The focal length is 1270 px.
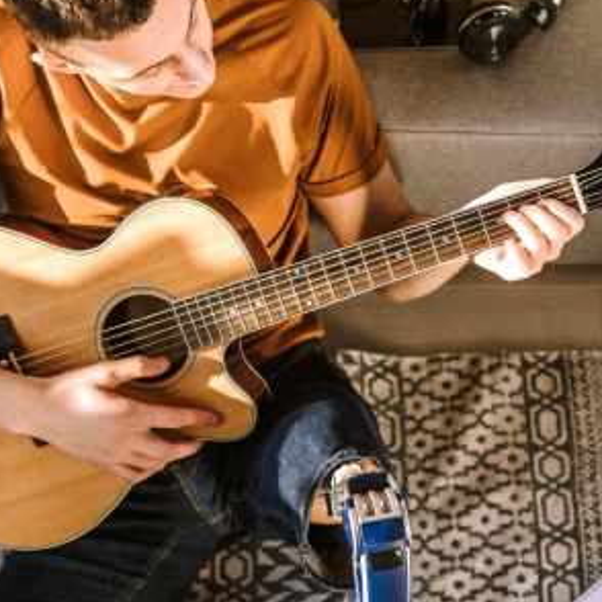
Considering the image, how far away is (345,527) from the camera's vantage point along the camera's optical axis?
1.32m

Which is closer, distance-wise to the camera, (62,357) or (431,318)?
(62,357)

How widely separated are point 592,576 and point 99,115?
1.00 meters

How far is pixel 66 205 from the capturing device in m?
1.62

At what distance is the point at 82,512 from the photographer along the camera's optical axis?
1.66 metres

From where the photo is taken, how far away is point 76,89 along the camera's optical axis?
60.8 inches

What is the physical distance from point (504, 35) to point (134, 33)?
653 millimetres

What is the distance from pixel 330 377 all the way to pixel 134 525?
13.1 inches

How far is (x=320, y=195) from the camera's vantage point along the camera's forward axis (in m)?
1.65

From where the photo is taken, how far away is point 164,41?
54.4 inches

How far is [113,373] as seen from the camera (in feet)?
5.12

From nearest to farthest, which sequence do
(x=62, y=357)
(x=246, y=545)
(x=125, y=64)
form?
(x=125, y=64)
(x=62, y=357)
(x=246, y=545)

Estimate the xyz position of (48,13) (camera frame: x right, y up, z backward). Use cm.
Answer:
(-26, 29, -135)

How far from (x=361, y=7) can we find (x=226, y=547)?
33.4 inches

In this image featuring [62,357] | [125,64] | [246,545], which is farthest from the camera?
[246,545]

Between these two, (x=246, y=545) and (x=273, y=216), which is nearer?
(x=273, y=216)

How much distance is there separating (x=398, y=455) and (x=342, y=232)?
0.48m

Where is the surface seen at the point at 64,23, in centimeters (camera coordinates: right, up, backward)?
(-24, 28, -135)

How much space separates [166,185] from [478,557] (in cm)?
77

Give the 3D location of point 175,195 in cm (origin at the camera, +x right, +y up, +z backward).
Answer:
(-15, 13, -156)

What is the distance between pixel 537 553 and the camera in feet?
6.31

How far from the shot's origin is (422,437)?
2.03 m

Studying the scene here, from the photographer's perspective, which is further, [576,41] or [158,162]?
[576,41]
